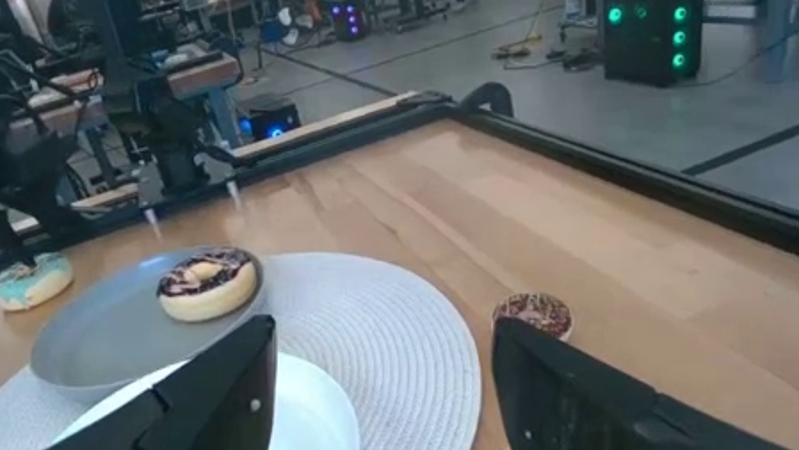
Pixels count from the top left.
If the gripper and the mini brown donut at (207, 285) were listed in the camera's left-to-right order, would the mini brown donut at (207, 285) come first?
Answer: yes
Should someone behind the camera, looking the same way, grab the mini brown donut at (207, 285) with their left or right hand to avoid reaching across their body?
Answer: left
